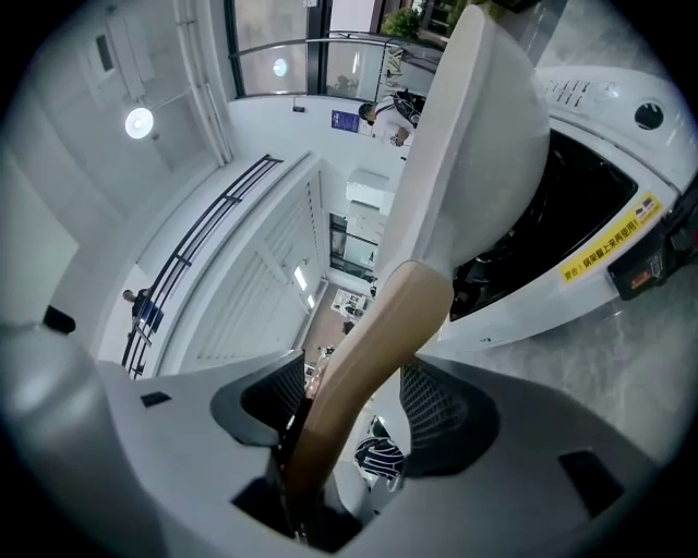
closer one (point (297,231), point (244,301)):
Point (244,301).
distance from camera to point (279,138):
2.3 meters.
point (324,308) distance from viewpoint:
5.3 meters.
